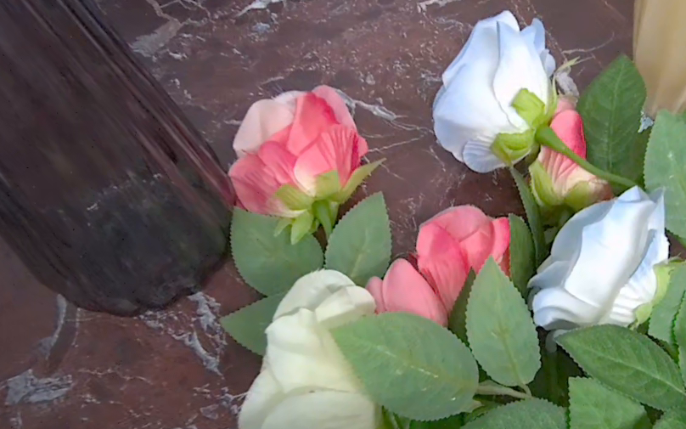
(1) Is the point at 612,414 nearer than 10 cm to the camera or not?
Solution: no
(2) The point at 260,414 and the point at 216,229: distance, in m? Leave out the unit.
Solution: 0.118
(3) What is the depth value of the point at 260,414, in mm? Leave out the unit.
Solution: 231
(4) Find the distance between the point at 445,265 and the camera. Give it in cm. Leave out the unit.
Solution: 27.7
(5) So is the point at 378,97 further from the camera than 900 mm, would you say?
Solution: no
